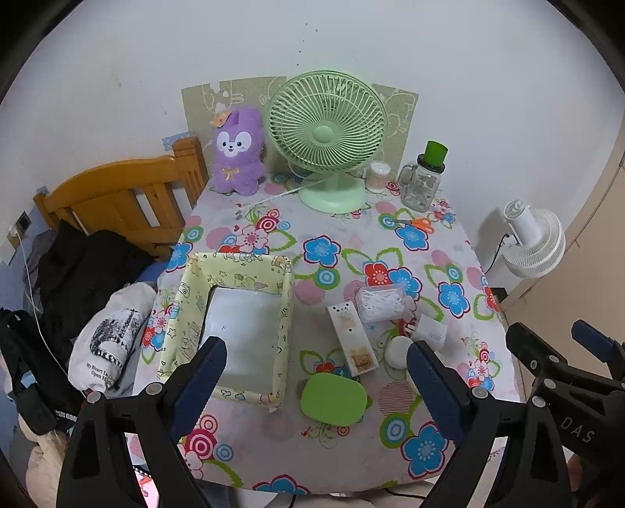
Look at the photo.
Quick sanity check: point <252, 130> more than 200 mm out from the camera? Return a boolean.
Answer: True
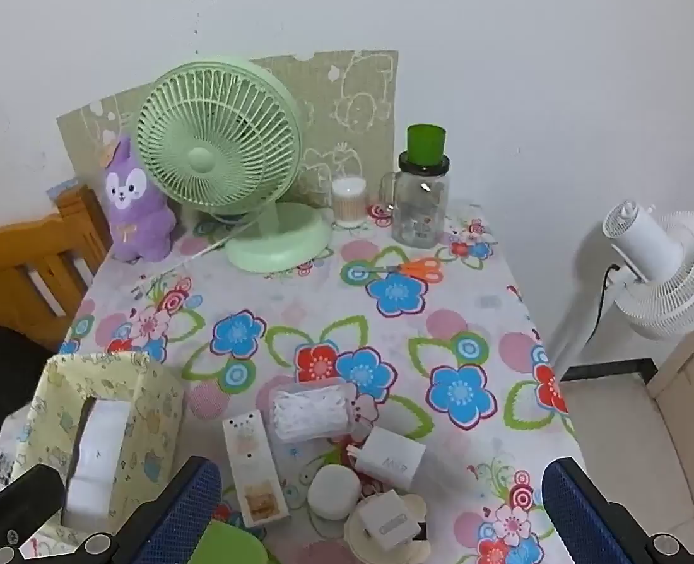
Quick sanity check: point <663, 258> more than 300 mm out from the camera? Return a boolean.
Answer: True
